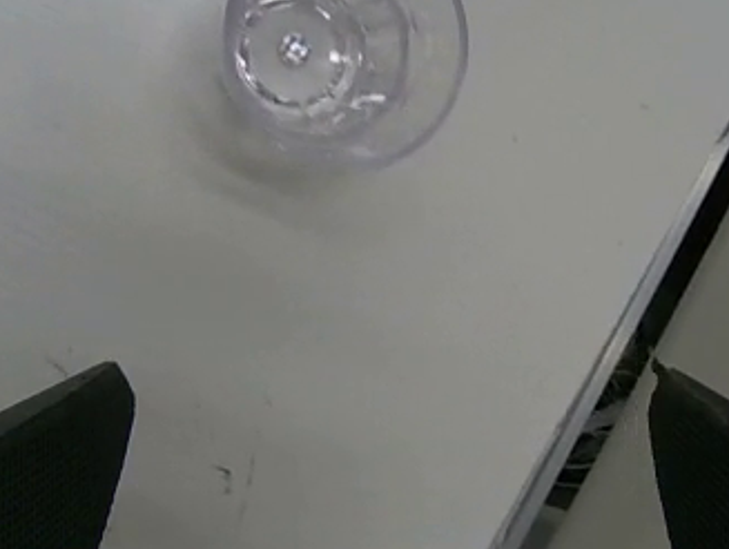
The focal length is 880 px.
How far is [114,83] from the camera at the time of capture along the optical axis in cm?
35.5

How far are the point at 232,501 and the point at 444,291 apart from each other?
0.139m

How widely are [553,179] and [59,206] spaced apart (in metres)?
0.225

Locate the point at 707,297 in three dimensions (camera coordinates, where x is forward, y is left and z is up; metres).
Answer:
(0.494, -0.199, -0.014)

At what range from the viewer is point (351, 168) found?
391 mm

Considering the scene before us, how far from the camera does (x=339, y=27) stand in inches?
14.84

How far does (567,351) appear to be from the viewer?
445mm

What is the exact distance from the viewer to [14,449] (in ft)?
0.363

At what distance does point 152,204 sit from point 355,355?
115mm

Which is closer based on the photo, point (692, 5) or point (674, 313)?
point (692, 5)

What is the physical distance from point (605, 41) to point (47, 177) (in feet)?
0.851

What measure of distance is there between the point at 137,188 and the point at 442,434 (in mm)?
187

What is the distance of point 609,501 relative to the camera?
0.492 metres

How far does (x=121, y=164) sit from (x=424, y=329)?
0.156 metres

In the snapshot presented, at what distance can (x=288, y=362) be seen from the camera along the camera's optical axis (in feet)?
1.315

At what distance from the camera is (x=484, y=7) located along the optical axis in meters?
0.394

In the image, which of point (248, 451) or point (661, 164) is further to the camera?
point (661, 164)

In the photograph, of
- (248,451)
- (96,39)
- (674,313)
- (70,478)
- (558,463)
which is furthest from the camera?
(674,313)

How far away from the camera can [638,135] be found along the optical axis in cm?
43.1

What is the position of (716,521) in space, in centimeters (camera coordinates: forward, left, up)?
(11.2, -4.7, -3.3)

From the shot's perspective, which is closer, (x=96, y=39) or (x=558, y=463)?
(x=96, y=39)

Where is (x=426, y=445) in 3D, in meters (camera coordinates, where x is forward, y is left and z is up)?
(0.431, -0.031, -0.085)

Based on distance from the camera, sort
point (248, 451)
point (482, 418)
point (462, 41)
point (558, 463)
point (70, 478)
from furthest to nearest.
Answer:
point (558, 463) → point (482, 418) → point (248, 451) → point (462, 41) → point (70, 478)
